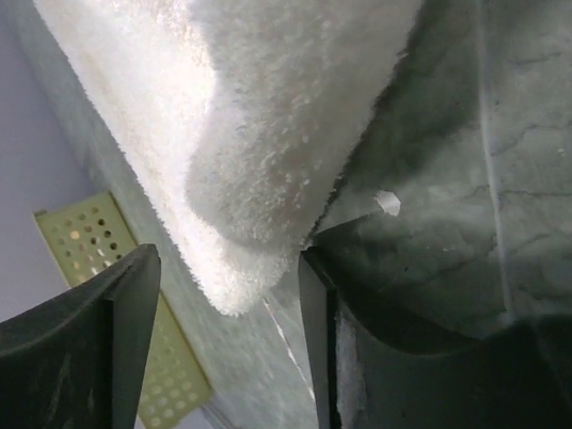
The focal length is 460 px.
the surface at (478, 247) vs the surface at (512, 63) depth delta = 2 cm
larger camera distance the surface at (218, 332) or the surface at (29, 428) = the surface at (218, 332)
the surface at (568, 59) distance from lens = 6 cm
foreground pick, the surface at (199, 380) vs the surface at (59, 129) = the surface at (199, 380)
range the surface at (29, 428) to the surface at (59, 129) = 71 cm
